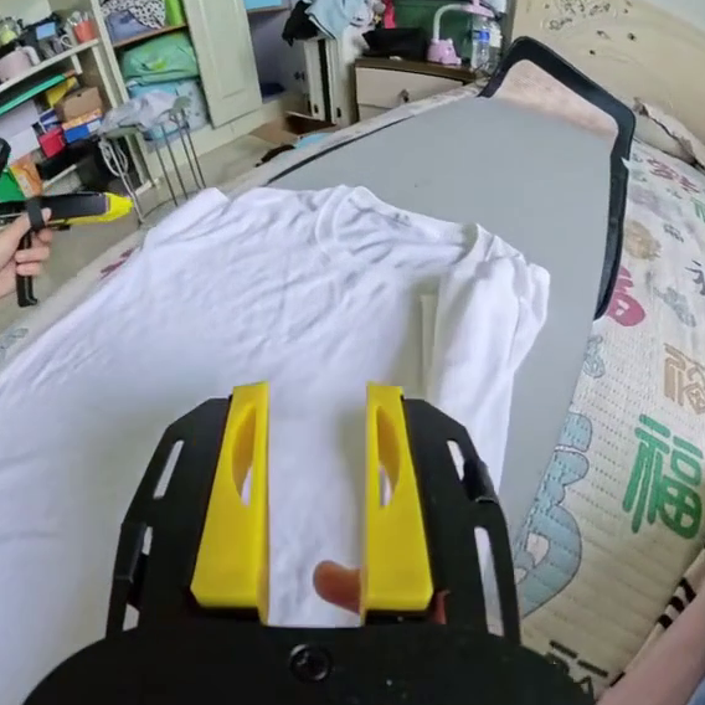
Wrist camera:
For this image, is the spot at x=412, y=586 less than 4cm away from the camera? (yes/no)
no
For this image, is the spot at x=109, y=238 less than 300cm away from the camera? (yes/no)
yes
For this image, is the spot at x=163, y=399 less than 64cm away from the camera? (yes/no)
yes
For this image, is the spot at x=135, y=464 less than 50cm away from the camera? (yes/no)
yes
